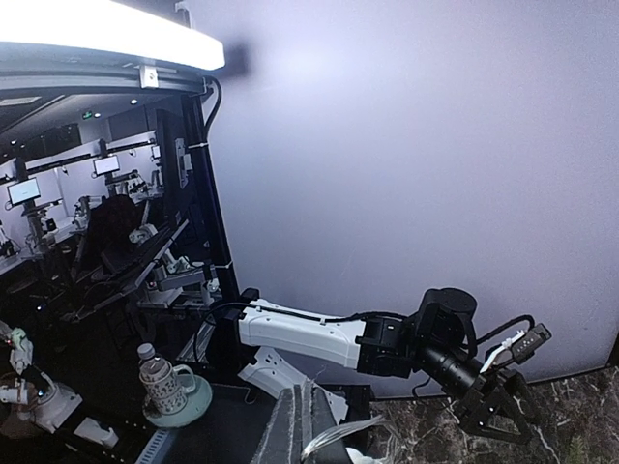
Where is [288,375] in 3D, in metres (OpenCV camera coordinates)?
(-0.019, 0.233, 0.506)

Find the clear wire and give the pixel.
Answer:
[338, 430]

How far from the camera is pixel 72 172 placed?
3008mm

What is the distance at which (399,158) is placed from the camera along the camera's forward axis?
56.2 cm

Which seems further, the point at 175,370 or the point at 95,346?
the point at 95,346

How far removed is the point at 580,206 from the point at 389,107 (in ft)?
1.490

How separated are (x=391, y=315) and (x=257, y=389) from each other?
0.505 metres

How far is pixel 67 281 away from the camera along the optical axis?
2678 millimetres

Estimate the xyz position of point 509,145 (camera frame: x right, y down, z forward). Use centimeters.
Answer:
(38.2, -16.0, 51.1)

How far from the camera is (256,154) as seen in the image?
608mm

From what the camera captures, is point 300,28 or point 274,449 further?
point 300,28

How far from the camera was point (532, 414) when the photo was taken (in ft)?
1.037

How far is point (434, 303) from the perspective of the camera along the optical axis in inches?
14.81

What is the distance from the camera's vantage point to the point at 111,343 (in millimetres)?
2301

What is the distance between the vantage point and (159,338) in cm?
139.0

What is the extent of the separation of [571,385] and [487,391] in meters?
0.547

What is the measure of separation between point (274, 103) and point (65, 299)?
10.331 ft
